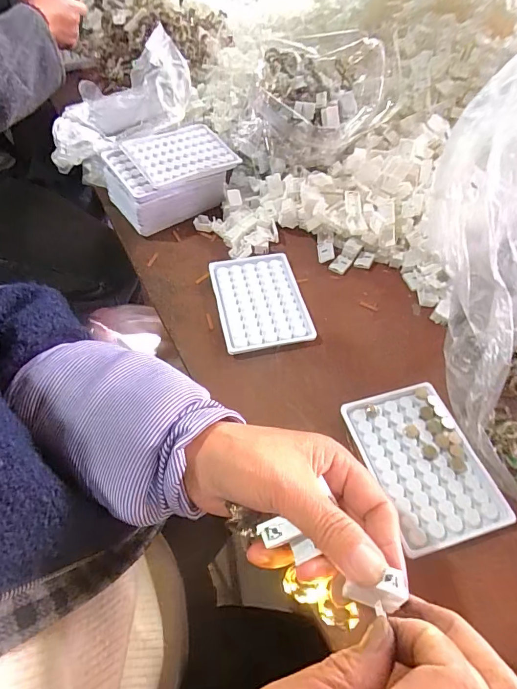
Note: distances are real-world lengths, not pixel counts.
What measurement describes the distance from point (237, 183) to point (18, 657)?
0.547m

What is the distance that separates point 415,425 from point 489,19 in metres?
0.598

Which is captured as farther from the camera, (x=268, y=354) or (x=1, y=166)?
(x=1, y=166)

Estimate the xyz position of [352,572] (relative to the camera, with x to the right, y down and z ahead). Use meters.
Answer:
(0.045, 0.110, 0.190)

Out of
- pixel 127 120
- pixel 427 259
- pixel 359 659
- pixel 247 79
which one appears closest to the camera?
pixel 359 659

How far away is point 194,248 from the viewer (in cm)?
49.6

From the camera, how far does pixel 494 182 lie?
1.256ft

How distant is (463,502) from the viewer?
32.3cm

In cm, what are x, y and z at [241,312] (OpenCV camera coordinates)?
(-1.9, -3.5, 43.0)

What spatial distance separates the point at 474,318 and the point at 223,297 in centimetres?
25.7

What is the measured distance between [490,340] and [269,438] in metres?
0.240

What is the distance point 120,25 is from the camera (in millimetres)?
814

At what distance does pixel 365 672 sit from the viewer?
16.8 cm

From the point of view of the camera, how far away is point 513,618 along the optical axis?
0.289 m

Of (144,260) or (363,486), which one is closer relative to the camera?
(363,486)

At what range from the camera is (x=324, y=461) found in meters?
0.234

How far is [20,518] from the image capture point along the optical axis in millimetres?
204

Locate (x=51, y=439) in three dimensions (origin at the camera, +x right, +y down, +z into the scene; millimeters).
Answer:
(-139, 63, 257)

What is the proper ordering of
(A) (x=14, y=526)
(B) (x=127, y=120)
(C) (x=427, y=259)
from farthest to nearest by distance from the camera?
(B) (x=127, y=120) → (C) (x=427, y=259) → (A) (x=14, y=526)

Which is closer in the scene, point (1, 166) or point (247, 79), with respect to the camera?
point (247, 79)

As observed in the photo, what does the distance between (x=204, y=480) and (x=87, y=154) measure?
45.6cm

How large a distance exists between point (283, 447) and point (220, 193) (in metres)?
0.400

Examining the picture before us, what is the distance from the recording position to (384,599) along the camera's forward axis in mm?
195
